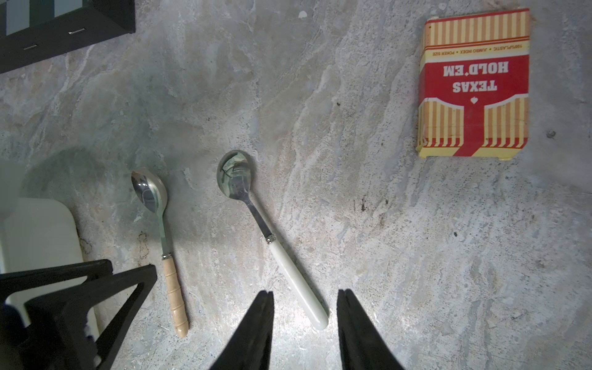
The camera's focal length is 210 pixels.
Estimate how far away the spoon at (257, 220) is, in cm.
18.9
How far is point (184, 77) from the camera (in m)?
0.228
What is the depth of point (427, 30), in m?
0.156
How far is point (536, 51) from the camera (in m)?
0.159
